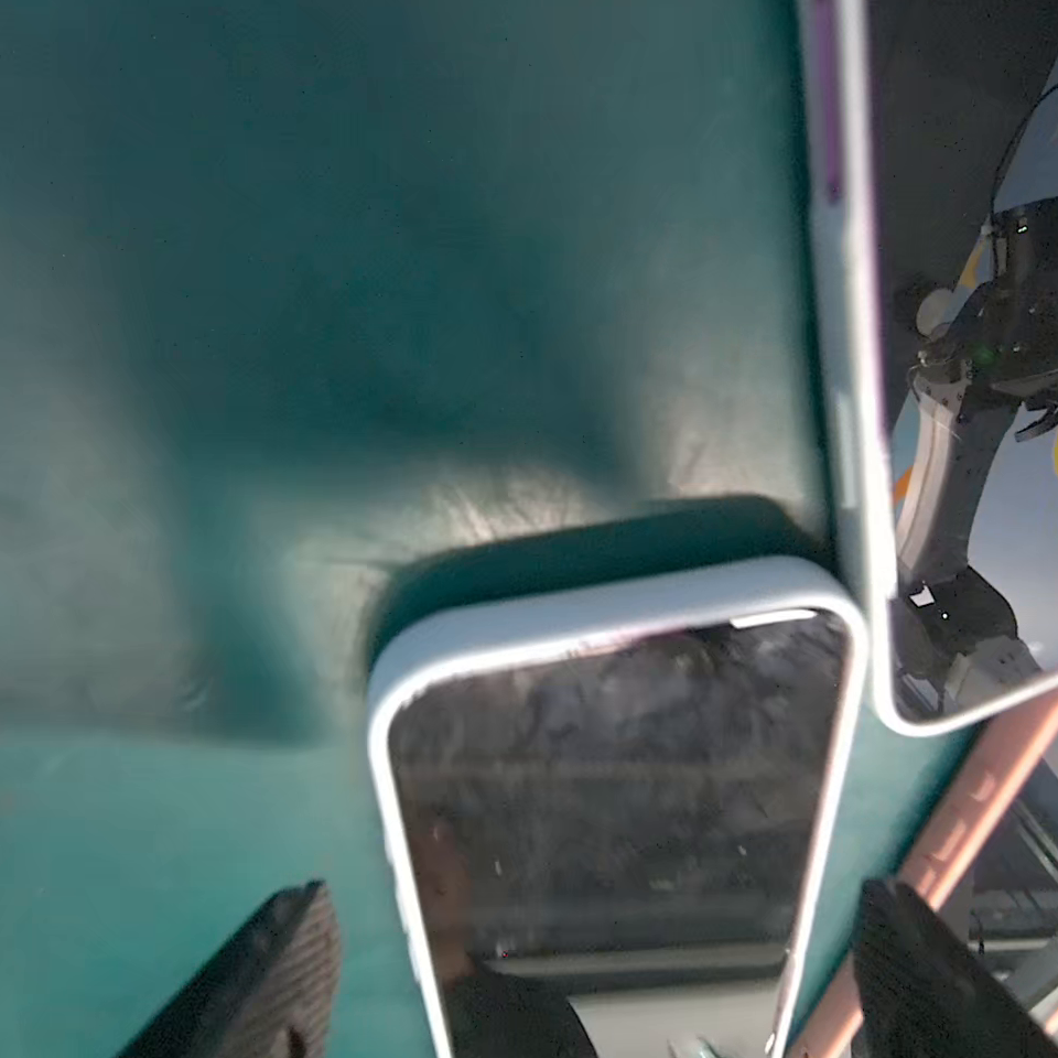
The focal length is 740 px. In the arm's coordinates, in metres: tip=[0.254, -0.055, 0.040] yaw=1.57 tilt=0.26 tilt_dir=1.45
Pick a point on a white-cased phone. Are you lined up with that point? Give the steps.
White-cased phone: pixel (611, 792)
Going straight down, the gripper lands at: (566, 769)
Offset right in the picture ≈ 0.007 m
Offset up in the picture ≈ -0.007 m
Picture right, in the arm's axes = (cos(yaw), sin(yaw)) = (cos(1.57), sin(1.57)) = (0.001, 1.000)
Picture up, in the arm's axes = (-sin(yaw), cos(yaw)) = (-1.000, 0.001)
Move = offset right × picture right + offset up × picture up = 0.007 × (0.001, 1.000) + (-0.007) × (-1.000, 0.001) = (0.007, 0.007) m
Target = tip + move = (0.254, -0.055) + (0.007, 0.007) = (0.261, -0.048) m
Length of the move = √(0.007² + 0.007²) = 0.010 m
Lined up (within 0.02 m)? 0.010 < 0.02, so yes
